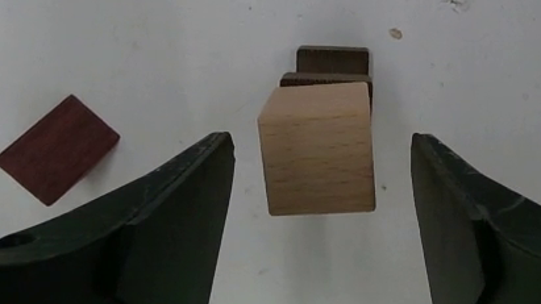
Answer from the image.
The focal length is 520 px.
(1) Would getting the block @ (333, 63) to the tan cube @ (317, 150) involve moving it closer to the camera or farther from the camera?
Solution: closer
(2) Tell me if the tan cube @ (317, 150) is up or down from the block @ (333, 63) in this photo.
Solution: down
